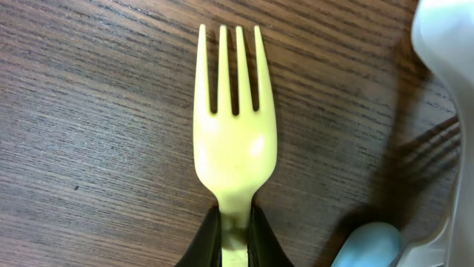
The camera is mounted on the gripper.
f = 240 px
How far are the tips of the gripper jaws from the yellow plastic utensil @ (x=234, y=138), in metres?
Approximately 0.036 m
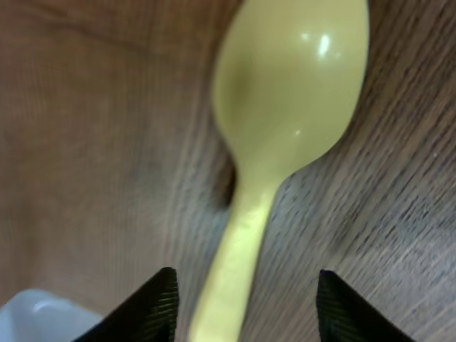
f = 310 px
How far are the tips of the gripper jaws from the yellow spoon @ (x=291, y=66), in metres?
Approximately 0.064 m
